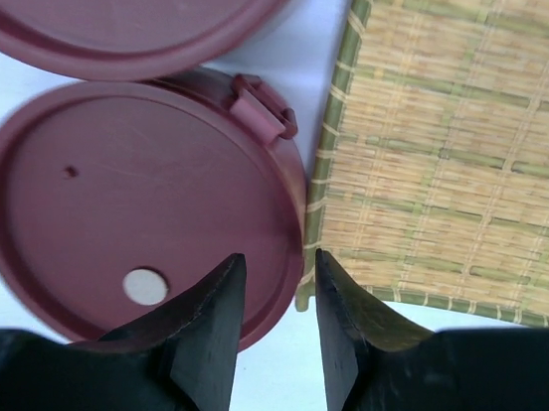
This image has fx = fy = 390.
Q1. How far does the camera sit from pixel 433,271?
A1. Approximately 237 millimeters.

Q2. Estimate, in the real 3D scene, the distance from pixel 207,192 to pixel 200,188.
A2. I'd say 3 millimeters.

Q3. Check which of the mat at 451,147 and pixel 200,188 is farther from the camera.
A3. The mat at 451,147, it's more distant.

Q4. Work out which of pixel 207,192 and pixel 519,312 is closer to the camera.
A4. That would be pixel 207,192.

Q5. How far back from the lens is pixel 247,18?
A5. Approximately 110 millimeters.

